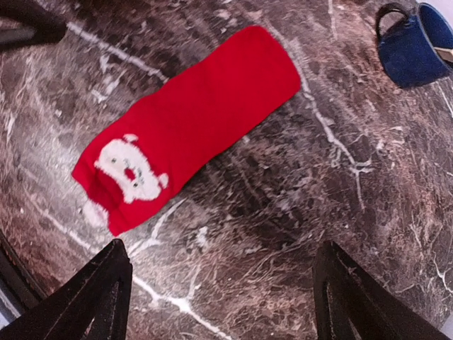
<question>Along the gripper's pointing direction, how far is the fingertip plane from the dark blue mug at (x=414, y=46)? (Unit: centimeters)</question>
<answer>About 17.3 cm, forward only.</answer>
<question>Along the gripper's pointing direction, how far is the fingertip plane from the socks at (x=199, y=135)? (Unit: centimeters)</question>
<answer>About 13.2 cm, forward only.</answer>
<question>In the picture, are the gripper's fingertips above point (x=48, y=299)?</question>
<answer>Yes.</answer>
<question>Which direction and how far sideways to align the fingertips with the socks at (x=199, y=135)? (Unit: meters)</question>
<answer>0.020 m to the left.</answer>
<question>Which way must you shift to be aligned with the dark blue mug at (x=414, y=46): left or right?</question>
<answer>For the dark blue mug at (x=414, y=46), it's right.</answer>
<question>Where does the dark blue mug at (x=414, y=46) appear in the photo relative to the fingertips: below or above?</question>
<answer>The dark blue mug at (x=414, y=46) appears above the fingertips in the photo.</answer>
